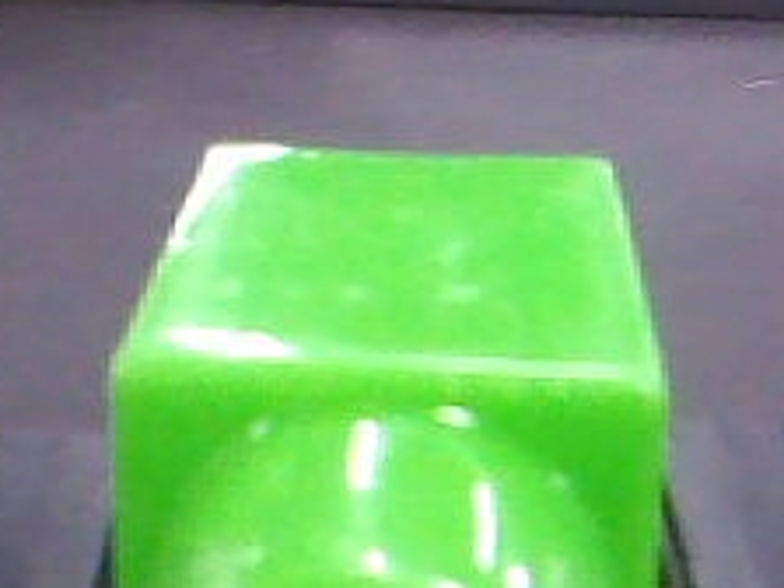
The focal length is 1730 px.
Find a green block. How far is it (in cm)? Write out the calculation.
Location: (390, 386)
Endpoints: (118, 547), (656, 575)
Apparent size = sqrt((656 - 118)^2 + (575 - 547)^2) = 539 px
Real size: about 3.0 cm
Distance from the camera = focal length * real size / apparent size = 1730 * 3.0 / 539 = 9.6 cm
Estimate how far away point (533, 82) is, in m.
1.013
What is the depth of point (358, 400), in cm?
9.6
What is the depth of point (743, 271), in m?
0.824
